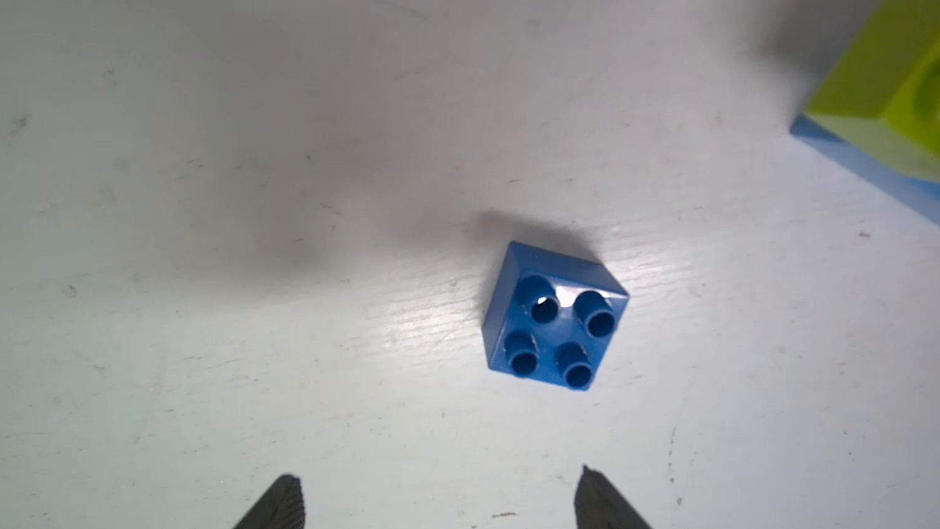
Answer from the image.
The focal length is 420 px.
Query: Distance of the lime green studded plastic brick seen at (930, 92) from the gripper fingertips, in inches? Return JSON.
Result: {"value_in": 4.9}
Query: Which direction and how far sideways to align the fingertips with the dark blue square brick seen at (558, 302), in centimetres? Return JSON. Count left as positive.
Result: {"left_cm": -2.9}
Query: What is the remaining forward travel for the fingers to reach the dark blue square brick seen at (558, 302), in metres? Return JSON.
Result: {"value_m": 0.029}
